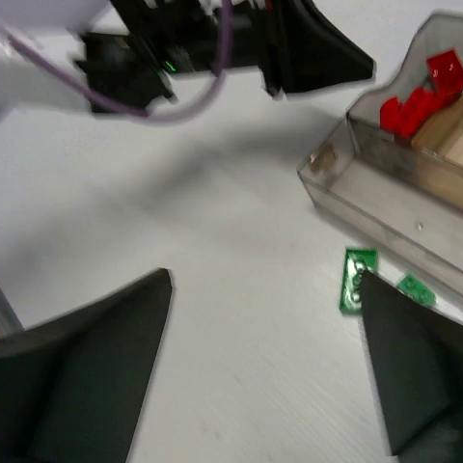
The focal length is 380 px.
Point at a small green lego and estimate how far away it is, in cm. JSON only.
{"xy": [410, 285], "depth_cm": 34.1}
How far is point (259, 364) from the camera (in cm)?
37.5
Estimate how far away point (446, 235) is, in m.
0.368
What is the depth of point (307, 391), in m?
0.350
